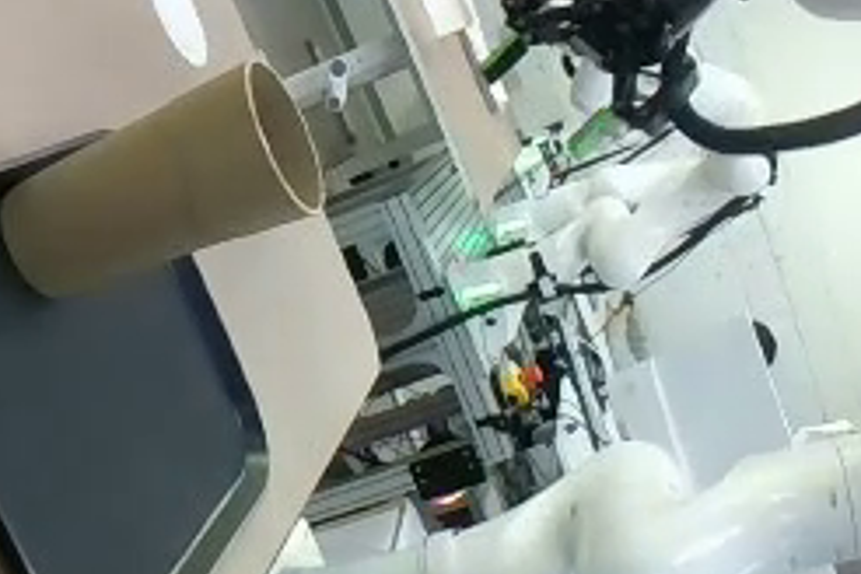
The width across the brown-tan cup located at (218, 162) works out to 0.07 metres.
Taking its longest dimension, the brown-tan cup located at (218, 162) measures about 0.17 metres.
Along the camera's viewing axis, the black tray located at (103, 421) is 0.69 metres out.
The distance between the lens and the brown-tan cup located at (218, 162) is 0.60 metres.
